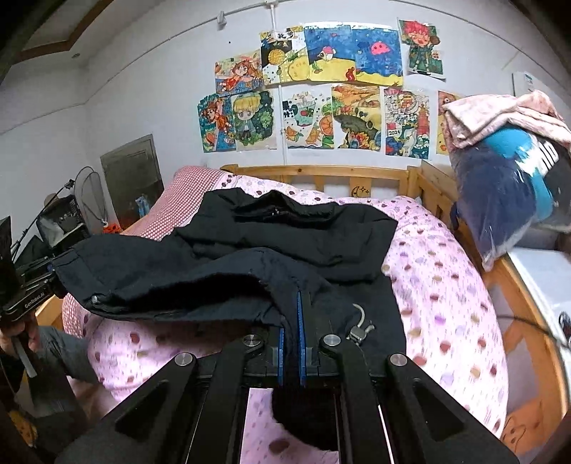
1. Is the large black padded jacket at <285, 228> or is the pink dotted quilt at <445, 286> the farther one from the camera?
Farther: the large black padded jacket
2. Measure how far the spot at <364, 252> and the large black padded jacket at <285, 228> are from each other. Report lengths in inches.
Straight line: 6.4in.
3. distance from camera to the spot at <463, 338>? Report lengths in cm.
The depth is 20.3cm.
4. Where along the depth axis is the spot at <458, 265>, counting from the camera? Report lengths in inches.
Around 13.4in.
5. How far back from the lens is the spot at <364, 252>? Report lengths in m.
The depth is 0.387m.
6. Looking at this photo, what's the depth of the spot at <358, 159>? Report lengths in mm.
Looks like 1080mm.
